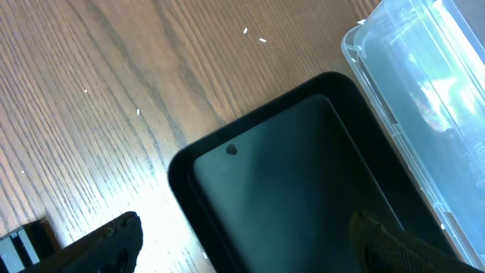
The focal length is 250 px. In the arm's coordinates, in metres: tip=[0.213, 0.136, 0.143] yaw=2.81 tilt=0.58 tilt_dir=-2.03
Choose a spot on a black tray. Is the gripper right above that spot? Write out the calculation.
Black tray: at (271, 181)
Where the gripper would land: (229, 188)
Gap right in the picture ≈ 0.042 m
Gap up in the picture ≈ 0.007 m
Picture right, in the arm's axes = (cos(yaw), sin(yaw)) = (cos(2.81), sin(2.81)) = (-0.946, 0.326)
Picture up, in the arm's axes = (-sin(yaw), cos(yaw)) = (-0.326, -0.946)
Move = gap right · picture right + gap up · picture up = 0.042 · (-0.946, 0.326) + 0.007 · (-0.326, -0.946) = (-0.042, 0.007) m
Goal = tip + move = (0.213, 0.136) + (-0.042, 0.007) = (0.171, 0.143) m
Distance to move = √((-0.042)² + 0.007²) = 0.043 m
Lined up (within 0.02 m)? 0.043 ≥ 0.02, so no
